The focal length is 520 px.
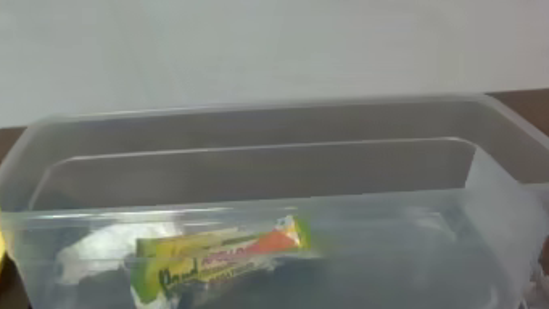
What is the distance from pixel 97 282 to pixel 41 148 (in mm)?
104

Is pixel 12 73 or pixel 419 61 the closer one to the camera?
pixel 12 73

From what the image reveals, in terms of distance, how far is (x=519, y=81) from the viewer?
0.65 meters

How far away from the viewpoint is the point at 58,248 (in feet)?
0.85

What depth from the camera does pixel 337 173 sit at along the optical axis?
39.1 cm

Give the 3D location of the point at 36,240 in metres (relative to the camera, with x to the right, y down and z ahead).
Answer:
(-0.123, 0.044, 0.253)

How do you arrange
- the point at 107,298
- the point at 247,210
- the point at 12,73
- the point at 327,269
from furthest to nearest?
the point at 12,73
the point at 327,269
the point at 107,298
the point at 247,210

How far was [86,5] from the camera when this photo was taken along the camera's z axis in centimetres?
53.5

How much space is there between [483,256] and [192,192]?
0.656ft

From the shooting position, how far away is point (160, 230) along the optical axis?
0.26 meters

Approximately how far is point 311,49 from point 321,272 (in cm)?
32.4

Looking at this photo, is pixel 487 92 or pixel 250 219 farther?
pixel 487 92

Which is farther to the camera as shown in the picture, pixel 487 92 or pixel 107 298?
pixel 487 92

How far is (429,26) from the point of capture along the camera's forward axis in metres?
0.60

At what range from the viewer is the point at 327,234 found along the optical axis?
310 millimetres

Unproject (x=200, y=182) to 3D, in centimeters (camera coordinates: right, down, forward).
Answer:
(-5.5, 2.1, 38.1)

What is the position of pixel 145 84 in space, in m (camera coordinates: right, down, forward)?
(-0.147, -0.079, 0.585)

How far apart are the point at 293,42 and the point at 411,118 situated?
241mm

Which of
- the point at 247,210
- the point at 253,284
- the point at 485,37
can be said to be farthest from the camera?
the point at 485,37

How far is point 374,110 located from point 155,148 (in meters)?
0.15

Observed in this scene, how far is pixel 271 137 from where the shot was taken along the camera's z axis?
1.226ft

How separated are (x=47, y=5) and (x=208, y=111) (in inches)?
11.18

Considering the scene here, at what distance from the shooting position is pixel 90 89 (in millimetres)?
577
